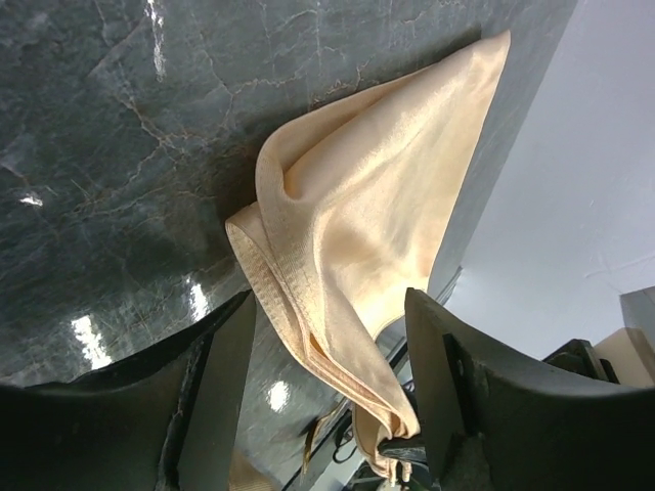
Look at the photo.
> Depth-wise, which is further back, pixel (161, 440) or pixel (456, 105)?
pixel (456, 105)
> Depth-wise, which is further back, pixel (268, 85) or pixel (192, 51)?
pixel (268, 85)
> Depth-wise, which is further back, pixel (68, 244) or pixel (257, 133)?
pixel (257, 133)
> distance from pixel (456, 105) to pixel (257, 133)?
15.4 cm
